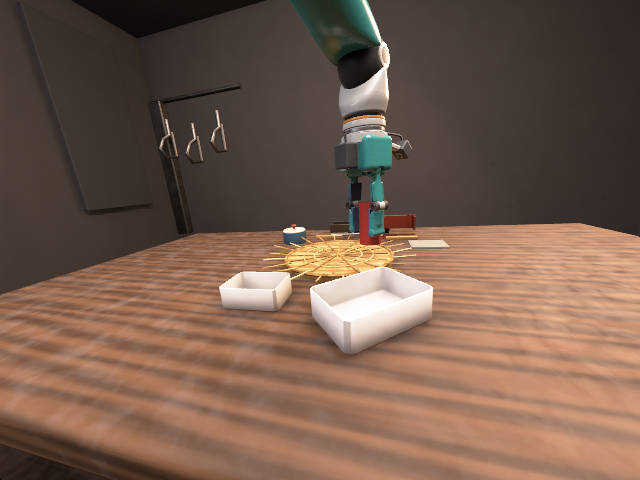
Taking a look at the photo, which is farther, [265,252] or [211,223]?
[211,223]

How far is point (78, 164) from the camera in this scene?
6.108 ft

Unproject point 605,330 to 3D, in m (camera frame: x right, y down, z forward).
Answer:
(0.424, 0.134, 0.340)

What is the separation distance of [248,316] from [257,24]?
108.40 inches

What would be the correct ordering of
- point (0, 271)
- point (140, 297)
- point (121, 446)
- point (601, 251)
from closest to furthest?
point (121, 446), point (140, 297), point (601, 251), point (0, 271)

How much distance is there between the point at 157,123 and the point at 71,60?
145.6 centimetres

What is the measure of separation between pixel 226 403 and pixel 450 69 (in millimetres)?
2549

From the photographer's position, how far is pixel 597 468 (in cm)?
18.8

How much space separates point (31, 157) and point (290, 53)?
2.190 m

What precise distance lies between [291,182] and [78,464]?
2.335 m

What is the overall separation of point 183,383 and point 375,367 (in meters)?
0.257

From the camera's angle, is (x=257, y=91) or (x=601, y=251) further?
(x=257, y=91)

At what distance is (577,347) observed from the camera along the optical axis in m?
0.313

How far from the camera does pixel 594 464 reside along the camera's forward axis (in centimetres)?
19.1

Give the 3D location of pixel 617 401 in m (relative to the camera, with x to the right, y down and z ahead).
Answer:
(0.311, 0.169, 0.239)

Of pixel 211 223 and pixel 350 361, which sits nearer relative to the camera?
pixel 350 361

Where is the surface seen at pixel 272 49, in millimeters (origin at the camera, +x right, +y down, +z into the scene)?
(-445, -1784, 2144)

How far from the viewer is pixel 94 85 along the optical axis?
1976mm

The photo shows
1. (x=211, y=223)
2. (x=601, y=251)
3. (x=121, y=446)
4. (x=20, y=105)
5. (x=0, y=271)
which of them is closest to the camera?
(x=121, y=446)

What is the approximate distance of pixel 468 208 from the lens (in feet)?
6.901

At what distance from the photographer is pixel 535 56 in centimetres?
173.7

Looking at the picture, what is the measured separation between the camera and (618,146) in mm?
1758

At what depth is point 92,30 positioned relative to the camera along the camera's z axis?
6.678 ft
